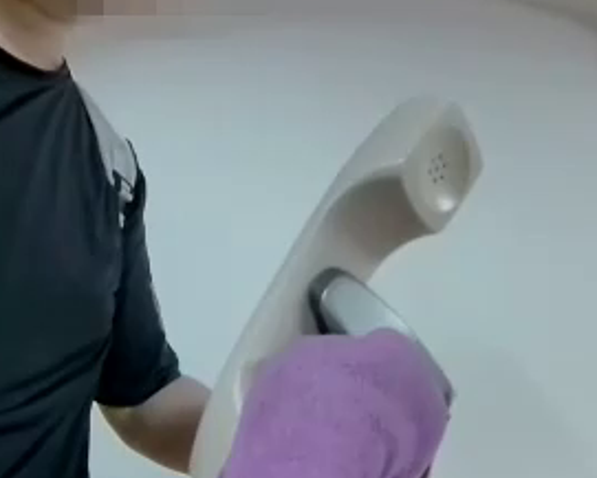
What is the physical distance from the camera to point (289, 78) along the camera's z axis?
1021mm

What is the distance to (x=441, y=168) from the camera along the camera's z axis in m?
0.157

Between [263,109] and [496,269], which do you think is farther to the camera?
[263,109]

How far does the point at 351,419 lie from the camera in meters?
0.087

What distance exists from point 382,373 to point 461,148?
0.119m

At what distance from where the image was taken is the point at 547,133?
0.897 meters

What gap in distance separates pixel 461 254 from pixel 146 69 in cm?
115.7

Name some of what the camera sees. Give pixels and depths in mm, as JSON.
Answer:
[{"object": "handset", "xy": [380, 219], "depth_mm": 159}]

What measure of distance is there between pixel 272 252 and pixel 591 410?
0.965 metres

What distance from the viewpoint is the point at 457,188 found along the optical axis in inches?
6.28

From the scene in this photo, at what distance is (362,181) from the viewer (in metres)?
0.155

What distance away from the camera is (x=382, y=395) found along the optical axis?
9.6 centimetres

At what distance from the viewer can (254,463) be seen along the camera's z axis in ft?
0.255

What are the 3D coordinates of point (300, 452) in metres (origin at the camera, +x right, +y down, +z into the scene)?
(0.000, 0.058, 0.079)

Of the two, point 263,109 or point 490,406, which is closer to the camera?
point 490,406

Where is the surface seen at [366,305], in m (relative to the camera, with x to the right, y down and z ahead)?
(0.031, 0.029, 0.146)

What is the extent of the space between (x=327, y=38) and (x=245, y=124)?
0.405 meters

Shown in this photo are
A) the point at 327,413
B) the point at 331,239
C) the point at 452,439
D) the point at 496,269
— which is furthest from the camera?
the point at 496,269
